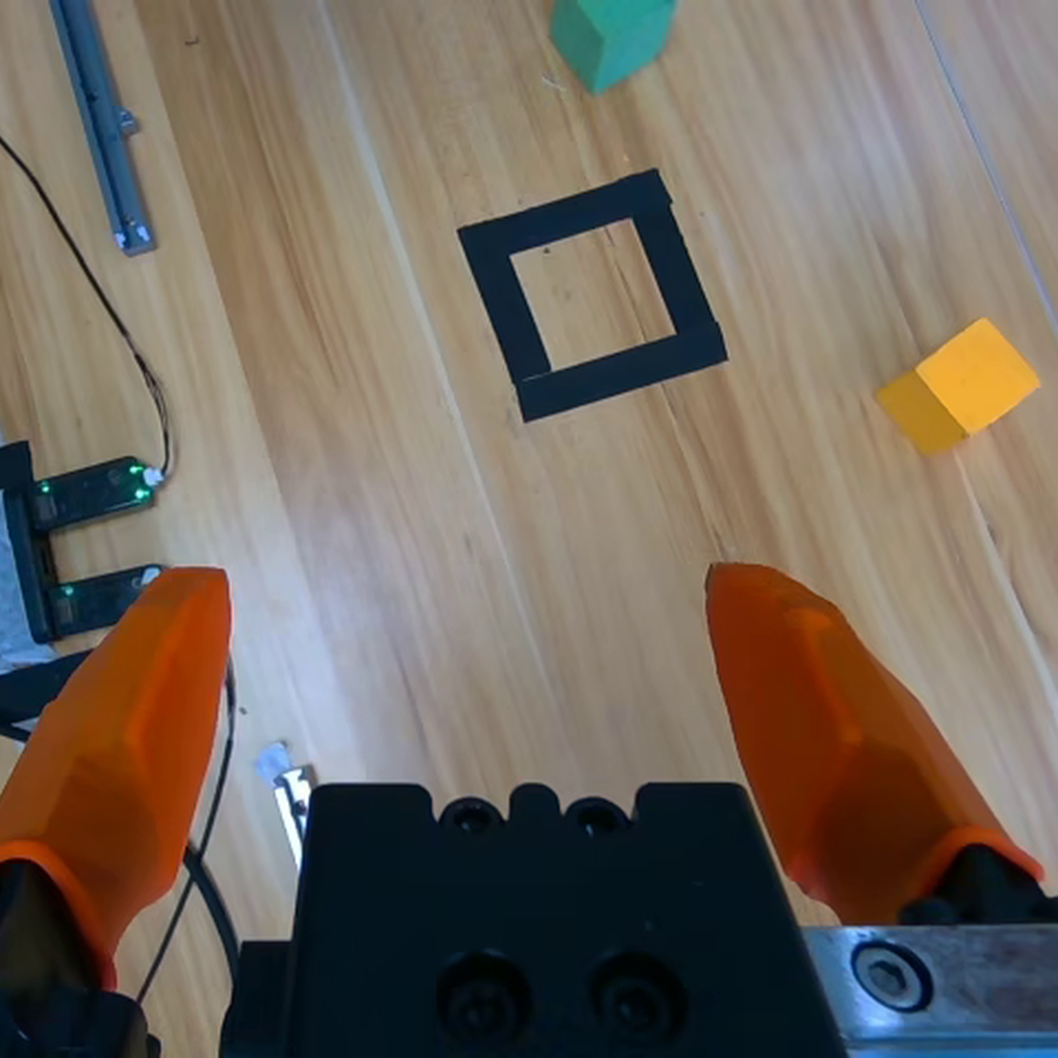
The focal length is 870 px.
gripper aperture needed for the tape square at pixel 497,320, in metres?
0.10 metres

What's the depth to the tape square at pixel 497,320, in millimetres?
415 millimetres

